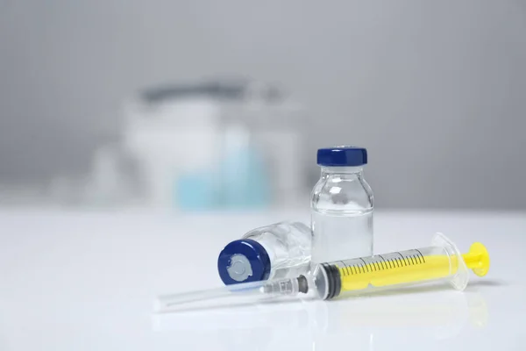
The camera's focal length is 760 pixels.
What's the depth to the blue vial cap seen at column 243, row 262 in metres? Use a full sentence.
Answer:
From where the picture was taken, the blue vial cap seen at column 243, row 262 is about 0.290 m away.
Say the depth of the black rubber plunger seal. I need it in metres. Use a full sentence.
Answer:
By my estimate, the black rubber plunger seal is 0.288 m from the camera.
Straight-line distance, the syringe seen at column 354, row 275 to the upright glass vial seen at column 341, row 206 in metres? Use a full sentence.
Answer:
The distance from the syringe seen at column 354, row 275 to the upright glass vial seen at column 341, row 206 is 0.033 m.
Estimate how far from the lens pixel column 338, row 252 is. I need it in metres. Use a full sentence.
Answer:
Pixel column 338, row 252 has a depth from the camera of 0.310 m.
0.6 m: is the upright glass vial seen at column 341, row 206 farther than that from the camera?
Answer:
no
What's the as-the-crow-flies distance from the black rubber plunger seal seen at column 332, row 281 to pixel column 294, row 292 in metres? Use a full sentence.
Answer:
distance from the black rubber plunger seal seen at column 332, row 281 to pixel column 294, row 292 is roughly 0.016 m
